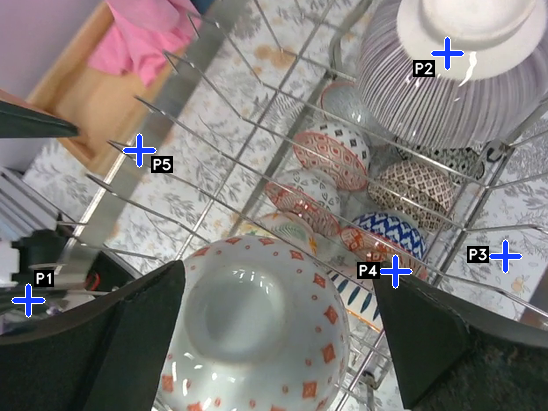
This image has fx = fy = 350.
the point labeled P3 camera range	48.4 centimeters
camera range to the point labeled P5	23.2 centimeters
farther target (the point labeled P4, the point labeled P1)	the point labeled P1
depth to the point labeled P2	16.9 centimeters
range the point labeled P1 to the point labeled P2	24.1 centimeters
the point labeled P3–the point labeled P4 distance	46.8 centimeters
